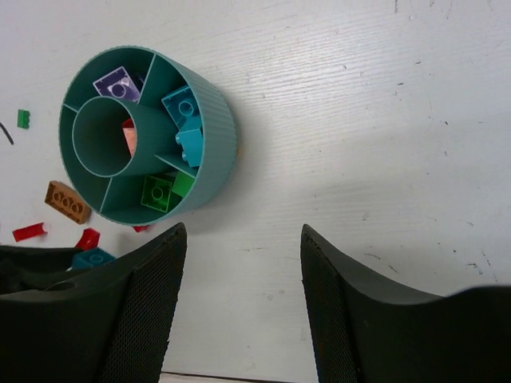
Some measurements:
Give the vector from the gripper fingertips to the central cup in cm, in the camera frame with x right, y down, z forward.
Answer: (-12.7, -6.0, 11.6)
